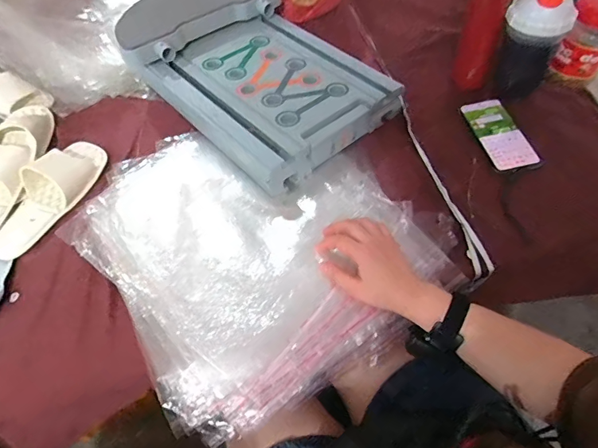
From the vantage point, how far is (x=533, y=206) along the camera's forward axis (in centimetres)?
62.5

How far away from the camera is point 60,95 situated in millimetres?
858

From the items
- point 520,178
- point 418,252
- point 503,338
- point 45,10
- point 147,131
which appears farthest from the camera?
point 45,10

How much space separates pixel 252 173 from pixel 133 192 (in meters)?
0.187

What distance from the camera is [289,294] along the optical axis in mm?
526

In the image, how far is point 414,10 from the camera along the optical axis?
905 millimetres

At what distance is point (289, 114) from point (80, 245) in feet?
1.215

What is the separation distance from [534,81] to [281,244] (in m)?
0.562

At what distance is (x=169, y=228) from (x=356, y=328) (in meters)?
0.300

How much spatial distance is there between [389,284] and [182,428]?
300 mm

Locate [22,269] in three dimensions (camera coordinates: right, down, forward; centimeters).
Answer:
(-41.2, 6.8, 63.2)

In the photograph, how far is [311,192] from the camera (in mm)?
641

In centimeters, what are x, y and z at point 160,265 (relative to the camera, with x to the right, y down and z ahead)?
(-18.6, 5.6, 56.2)

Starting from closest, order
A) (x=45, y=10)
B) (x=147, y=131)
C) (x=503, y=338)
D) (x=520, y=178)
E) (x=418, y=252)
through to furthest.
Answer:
(x=503, y=338), (x=418, y=252), (x=520, y=178), (x=147, y=131), (x=45, y=10)

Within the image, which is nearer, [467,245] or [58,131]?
[467,245]

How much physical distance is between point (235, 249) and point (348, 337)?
0.195m

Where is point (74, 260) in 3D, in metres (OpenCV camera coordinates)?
(-0.328, 0.054, 0.617)

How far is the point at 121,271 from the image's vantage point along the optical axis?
0.564 metres

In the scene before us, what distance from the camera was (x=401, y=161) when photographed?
0.686 meters

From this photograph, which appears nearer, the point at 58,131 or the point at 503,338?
the point at 503,338

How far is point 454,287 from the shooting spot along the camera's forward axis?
563 millimetres

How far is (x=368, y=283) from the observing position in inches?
20.02
